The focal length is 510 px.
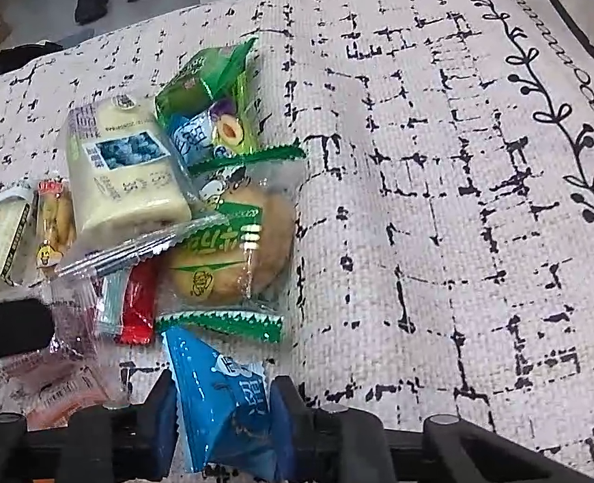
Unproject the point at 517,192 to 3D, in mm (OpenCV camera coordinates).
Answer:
(90, -20, 193)

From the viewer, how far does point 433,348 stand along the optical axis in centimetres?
15.7

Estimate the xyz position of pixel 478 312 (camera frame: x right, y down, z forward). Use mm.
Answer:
(64, 24, 169)

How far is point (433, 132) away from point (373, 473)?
18.3 cm

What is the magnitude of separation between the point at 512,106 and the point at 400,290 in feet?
0.380

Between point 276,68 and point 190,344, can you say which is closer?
point 190,344

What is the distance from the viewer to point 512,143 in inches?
8.24

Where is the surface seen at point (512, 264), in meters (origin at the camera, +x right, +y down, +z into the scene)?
(0.080, 0.008, 0.177)

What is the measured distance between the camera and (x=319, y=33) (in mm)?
295

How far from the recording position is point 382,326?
154 millimetres

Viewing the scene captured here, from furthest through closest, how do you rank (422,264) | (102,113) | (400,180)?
1. (102,113)
2. (400,180)
3. (422,264)

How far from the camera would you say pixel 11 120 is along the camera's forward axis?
0.341 metres

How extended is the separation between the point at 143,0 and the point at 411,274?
173.5cm

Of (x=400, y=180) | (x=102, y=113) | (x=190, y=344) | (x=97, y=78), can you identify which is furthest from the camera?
(x=97, y=78)

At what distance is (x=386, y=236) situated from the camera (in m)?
0.185

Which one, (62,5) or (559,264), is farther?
(62,5)

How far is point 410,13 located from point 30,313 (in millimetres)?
267

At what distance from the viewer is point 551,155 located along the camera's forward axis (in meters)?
0.197

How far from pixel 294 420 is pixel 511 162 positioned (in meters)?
0.157

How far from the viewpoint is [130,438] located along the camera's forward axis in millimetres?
86

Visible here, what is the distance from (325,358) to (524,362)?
0.067 m

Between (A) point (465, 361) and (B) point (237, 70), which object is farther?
(B) point (237, 70)

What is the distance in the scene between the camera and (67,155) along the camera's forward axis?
218 mm
